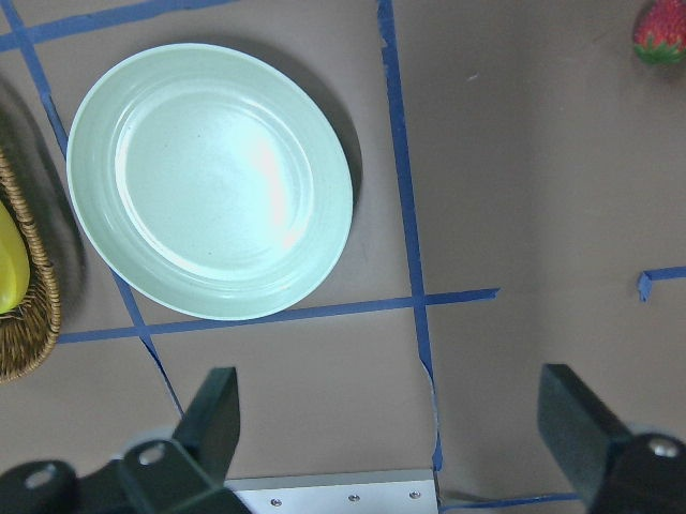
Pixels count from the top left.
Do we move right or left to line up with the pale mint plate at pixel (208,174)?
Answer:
left
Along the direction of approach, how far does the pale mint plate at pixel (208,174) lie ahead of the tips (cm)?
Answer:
20.9
